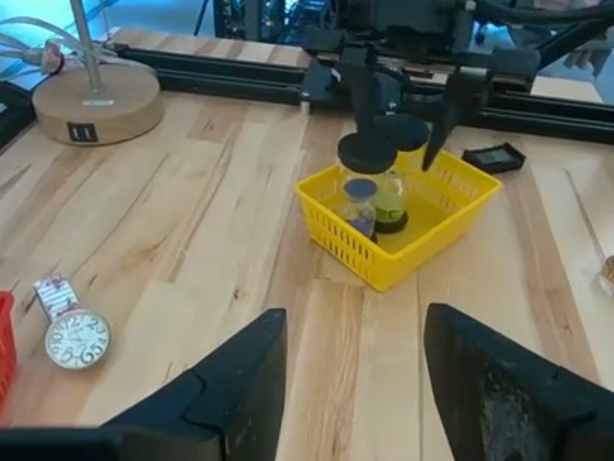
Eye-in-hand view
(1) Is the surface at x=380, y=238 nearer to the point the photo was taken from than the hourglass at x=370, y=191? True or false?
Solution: False
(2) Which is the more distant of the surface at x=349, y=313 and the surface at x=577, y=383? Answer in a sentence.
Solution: The surface at x=349, y=313 sits farther back.
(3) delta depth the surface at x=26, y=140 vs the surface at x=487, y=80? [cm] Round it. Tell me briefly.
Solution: Just about 19 centimeters.
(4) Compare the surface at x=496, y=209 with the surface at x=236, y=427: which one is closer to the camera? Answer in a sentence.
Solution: The surface at x=236, y=427 is in front.
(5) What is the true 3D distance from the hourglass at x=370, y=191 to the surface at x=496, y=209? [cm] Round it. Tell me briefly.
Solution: Looks like 18 centimeters.
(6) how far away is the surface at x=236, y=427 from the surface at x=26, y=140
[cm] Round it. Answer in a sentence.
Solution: It's about 58 centimeters.
